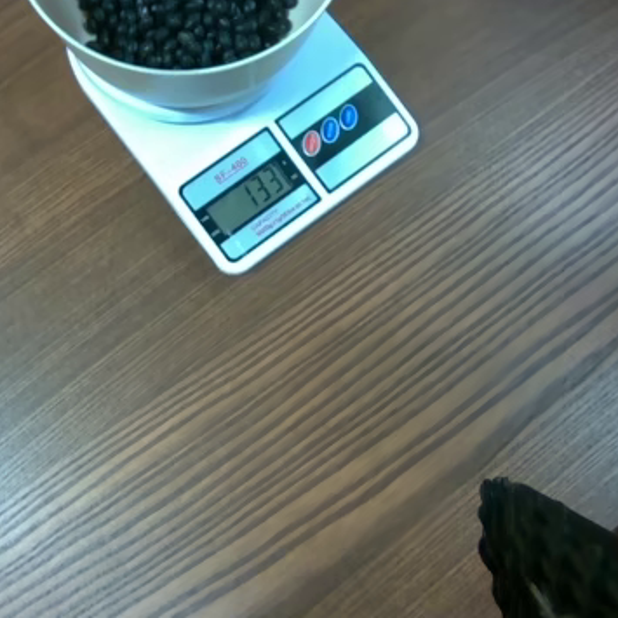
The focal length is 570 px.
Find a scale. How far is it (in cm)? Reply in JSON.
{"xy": [255, 164], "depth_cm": 33.5}
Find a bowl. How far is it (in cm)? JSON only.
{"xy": [204, 87], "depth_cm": 27.4}
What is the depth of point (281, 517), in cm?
32.3
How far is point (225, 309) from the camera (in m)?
0.342
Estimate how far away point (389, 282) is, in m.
0.346
